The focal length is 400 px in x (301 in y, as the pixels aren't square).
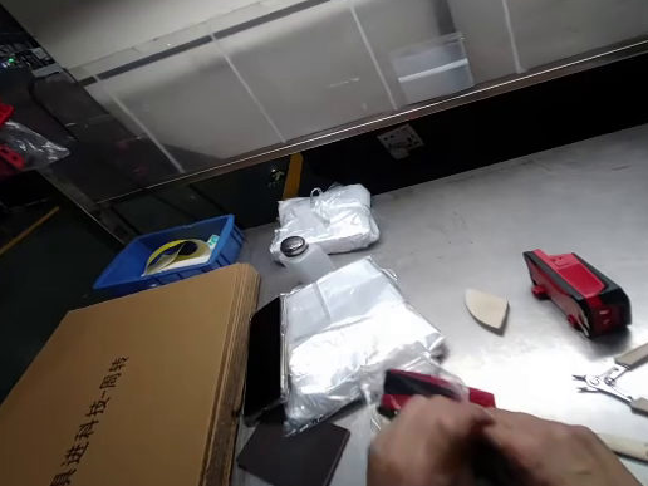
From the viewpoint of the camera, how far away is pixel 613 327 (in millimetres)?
433

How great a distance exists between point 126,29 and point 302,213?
1.621ft

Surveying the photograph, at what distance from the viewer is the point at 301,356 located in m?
0.526

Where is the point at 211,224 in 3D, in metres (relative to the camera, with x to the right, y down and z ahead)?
(-0.233, -0.052, 0.835)

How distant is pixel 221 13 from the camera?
1.637 ft

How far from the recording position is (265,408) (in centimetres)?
49.9

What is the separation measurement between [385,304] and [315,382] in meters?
0.136

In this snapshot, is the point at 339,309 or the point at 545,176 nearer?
the point at 339,309

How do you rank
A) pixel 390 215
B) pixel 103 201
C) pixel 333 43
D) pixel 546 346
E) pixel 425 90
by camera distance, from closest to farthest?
1. pixel 546 346
2. pixel 333 43
3. pixel 425 90
4. pixel 390 215
5. pixel 103 201

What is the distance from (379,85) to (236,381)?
59.8cm

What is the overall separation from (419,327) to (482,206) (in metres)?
0.305

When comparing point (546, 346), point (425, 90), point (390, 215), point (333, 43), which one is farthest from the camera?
point (390, 215)

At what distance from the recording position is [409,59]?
56.6 centimetres

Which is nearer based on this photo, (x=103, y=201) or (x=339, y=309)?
(x=339, y=309)

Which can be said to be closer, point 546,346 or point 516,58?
point 546,346

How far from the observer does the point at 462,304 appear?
534 millimetres

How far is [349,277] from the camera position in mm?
595

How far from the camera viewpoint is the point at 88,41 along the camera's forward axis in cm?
54.9

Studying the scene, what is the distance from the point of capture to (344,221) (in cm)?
67.4

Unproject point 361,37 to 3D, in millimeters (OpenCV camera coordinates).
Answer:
(58, -418, 534)

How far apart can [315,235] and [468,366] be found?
0.324m

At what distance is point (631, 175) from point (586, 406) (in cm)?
45.5

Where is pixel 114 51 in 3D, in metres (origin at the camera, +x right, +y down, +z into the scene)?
(-0.333, -0.394, 0.554)
